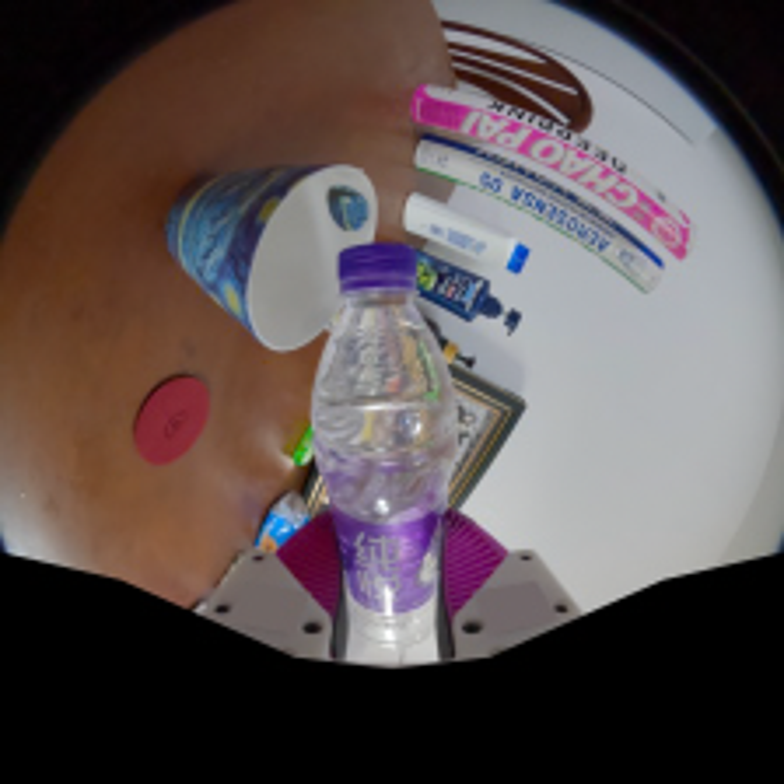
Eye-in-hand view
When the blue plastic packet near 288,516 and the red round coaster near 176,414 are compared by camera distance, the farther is the blue plastic packet.
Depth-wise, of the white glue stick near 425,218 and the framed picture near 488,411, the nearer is the white glue stick.
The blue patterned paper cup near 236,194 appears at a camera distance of 4 in.
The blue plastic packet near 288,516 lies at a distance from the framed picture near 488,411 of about 18 in.
